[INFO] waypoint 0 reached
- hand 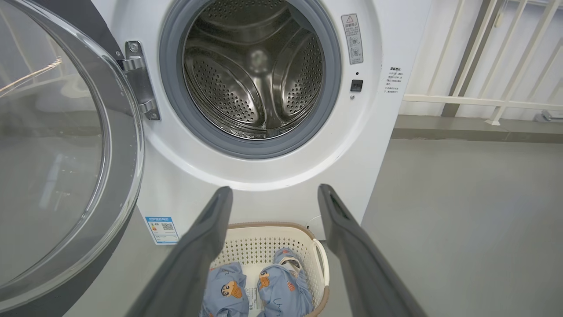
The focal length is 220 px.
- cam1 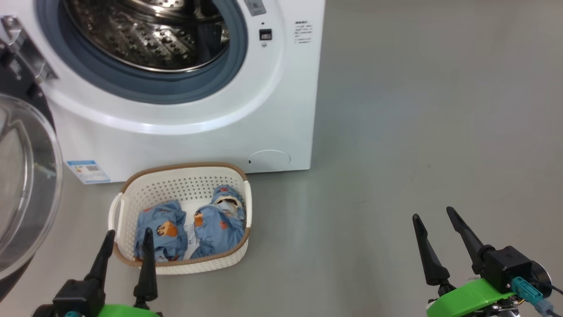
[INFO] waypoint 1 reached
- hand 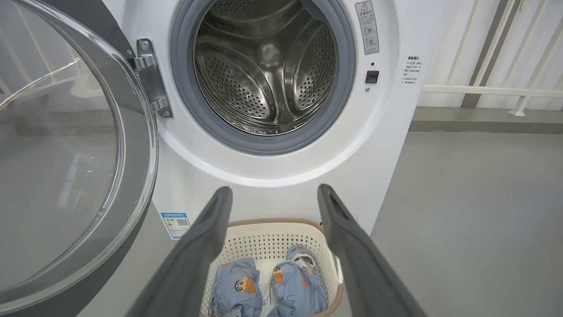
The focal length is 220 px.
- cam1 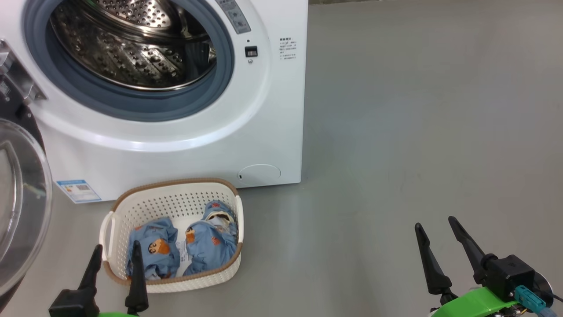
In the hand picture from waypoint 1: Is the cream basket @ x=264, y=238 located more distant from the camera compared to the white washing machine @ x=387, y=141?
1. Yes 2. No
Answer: 1.
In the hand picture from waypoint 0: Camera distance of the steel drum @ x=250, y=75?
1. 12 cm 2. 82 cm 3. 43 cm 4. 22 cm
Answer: 3.
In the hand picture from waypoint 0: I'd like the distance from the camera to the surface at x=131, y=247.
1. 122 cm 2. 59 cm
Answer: 2.
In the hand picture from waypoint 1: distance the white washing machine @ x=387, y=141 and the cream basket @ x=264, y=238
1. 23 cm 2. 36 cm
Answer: 2.
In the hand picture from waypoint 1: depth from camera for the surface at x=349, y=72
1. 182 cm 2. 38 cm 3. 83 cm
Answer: 2.
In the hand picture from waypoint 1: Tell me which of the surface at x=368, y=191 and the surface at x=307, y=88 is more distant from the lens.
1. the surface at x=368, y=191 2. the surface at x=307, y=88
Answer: 1.
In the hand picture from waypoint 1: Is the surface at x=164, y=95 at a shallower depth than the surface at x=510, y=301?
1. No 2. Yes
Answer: 2.
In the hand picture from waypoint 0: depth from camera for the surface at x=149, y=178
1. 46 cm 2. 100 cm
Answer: 1.
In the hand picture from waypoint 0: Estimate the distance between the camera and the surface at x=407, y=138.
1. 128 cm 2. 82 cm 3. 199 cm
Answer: 1.
